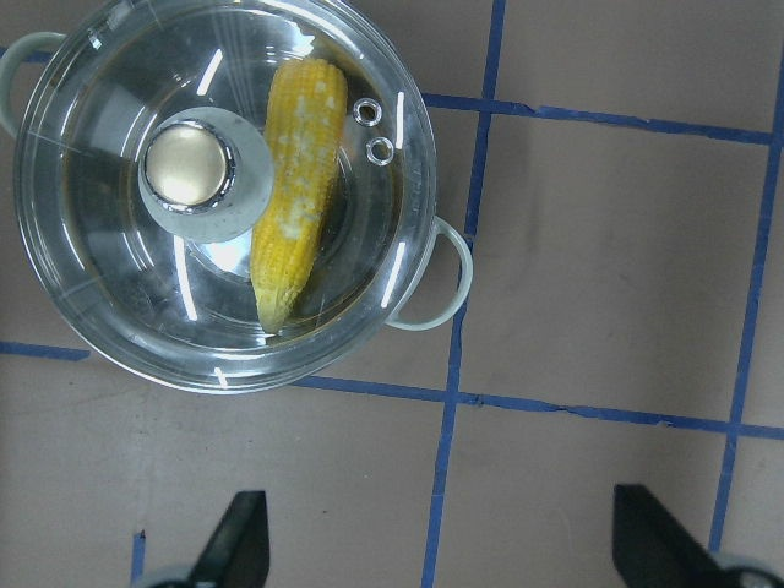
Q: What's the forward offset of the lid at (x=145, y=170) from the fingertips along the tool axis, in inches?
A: The lid at (x=145, y=170) is 4.8 in ahead.
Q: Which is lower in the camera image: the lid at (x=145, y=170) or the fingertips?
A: In the camera image, the fingertips appear lower than the lid at (x=145, y=170).
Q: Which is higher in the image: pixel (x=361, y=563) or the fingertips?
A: The fingertips are higher in the image.
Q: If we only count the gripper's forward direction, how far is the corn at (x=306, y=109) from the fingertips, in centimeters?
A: Approximately 21.9 cm.
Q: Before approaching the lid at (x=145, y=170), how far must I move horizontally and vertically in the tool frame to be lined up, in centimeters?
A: Aligning the claw with the lid at (x=145, y=170) in the tool frame takes 13.1 cm to the left and 10.3 cm up.
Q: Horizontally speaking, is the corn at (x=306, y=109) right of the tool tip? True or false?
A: false
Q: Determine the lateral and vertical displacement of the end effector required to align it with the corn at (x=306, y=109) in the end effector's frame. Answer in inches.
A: Shift 2.7 in to the left and 6.0 in up.
